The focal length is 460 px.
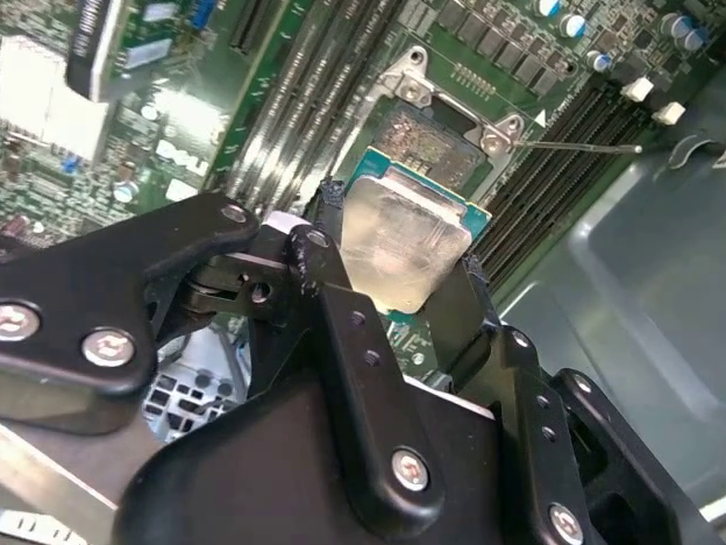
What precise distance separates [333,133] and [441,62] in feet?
0.19

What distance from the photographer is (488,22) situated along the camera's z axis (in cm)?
19.2

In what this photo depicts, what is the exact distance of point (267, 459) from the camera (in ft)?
0.20

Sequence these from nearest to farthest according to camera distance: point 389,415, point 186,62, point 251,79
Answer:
point 389,415
point 251,79
point 186,62

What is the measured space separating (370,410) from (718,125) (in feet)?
0.70

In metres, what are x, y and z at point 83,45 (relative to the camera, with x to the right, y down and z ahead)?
(-0.084, -0.068, 0.136)

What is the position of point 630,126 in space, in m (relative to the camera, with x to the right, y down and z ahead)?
(0.125, -0.068, 0.213)

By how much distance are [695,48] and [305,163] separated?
17.6 centimetres

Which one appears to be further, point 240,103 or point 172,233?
point 240,103

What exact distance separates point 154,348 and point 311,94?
169 millimetres

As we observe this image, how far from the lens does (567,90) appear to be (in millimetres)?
208

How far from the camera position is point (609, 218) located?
231 millimetres

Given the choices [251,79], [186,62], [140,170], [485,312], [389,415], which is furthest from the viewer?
[140,170]

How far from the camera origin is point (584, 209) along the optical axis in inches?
9.42

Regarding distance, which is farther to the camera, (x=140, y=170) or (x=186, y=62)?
(x=140, y=170)

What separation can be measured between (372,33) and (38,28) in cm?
14.2

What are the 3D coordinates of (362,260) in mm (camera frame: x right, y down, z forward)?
(0, -4, 148)

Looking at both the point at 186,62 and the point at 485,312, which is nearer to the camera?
the point at 485,312

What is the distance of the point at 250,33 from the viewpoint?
19.3 centimetres

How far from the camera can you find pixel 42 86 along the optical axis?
20.0 centimetres

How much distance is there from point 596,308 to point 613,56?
111 mm

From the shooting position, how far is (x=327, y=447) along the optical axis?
0.220 ft

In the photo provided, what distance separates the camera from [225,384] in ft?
1.08
